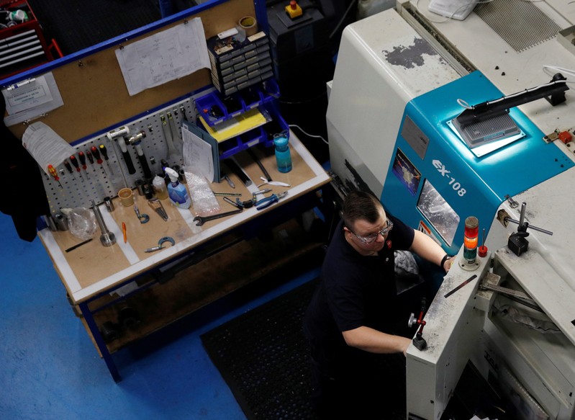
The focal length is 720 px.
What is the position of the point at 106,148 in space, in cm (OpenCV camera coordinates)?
(-85, -29, 338)

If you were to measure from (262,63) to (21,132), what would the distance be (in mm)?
1116

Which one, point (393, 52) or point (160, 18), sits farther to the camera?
point (160, 18)

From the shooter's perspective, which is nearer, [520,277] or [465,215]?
[520,277]

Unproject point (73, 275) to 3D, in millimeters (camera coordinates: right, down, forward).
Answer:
(-988, 302, 3318)

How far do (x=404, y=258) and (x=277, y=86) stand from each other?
1.03m

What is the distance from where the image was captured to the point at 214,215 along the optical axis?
137 inches

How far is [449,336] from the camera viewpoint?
2146mm

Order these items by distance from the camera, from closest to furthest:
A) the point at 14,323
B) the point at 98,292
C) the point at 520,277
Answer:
the point at 520,277 → the point at 98,292 → the point at 14,323

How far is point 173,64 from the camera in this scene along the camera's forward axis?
10.6ft

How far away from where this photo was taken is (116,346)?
3707 mm

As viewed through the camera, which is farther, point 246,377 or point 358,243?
point 246,377

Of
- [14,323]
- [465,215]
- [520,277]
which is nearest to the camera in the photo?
[520,277]

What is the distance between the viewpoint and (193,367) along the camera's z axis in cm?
371

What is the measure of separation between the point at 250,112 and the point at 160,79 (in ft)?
1.67

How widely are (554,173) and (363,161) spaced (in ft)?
3.11

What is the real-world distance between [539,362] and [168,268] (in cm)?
190

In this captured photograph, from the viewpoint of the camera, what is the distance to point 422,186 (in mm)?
2982

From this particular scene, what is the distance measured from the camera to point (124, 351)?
380 centimetres

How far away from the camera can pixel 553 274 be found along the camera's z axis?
231 centimetres

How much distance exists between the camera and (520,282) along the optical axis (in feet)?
7.43

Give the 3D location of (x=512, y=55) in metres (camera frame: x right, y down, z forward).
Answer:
(0.93, -0.64, 2.97)

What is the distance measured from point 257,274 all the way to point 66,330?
1.08 metres
